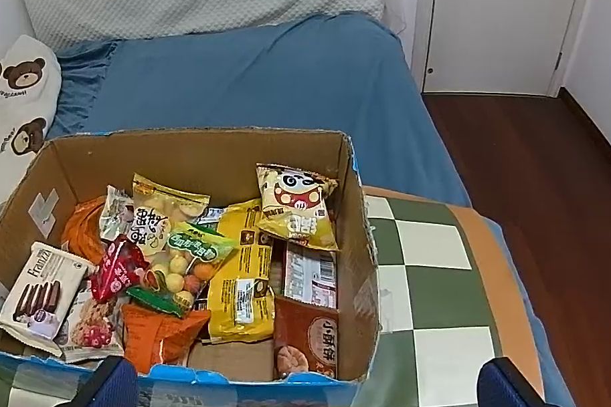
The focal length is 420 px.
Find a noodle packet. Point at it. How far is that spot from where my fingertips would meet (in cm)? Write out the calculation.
Where the fingertips would meet: at (306, 355), depth ≈ 12.9 cm
Noodle packet: at (292, 194), depth ≈ 37.9 cm
Forward = object depth - fingertip depth = 37.9 - 12.9 = 25.0 cm
Right of the fingertips ≈ -1.1 cm
Down from the fingertips ≈ -7.9 cm
Distance = sqrt(forward^2 + right^2 + down^2) = sqrt(25.0^2 + (-1.1)^2 + (-7.9)^2) = 26.2 cm
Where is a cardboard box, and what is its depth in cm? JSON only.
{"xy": [225, 380], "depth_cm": 22.8}
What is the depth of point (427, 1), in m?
1.463
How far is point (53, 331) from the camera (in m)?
0.303
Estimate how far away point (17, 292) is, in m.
0.308
